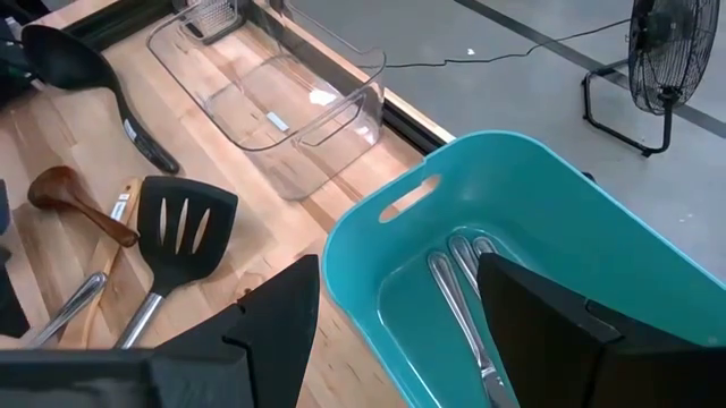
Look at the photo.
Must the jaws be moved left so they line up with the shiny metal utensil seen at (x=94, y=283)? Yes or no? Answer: yes
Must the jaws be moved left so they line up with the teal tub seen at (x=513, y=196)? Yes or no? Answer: no
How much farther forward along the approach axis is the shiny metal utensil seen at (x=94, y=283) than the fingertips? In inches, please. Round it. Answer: For the fingertips to be even with the shiny metal utensil seen at (x=94, y=283), the arm must advance 9 in.
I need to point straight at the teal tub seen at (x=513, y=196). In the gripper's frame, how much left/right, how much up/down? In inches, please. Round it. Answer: To line the gripper up with the teal tub seen at (x=513, y=196) in its own frame, it should move 4 in to the right and 2 in down.
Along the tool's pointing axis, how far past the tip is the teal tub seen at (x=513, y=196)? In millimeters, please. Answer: For the fingertips to be even with the teal tub seen at (x=513, y=196), the arm must advance 204 mm.
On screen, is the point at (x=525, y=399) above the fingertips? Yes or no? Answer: No.
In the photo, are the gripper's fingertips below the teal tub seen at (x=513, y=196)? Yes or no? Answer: Yes.
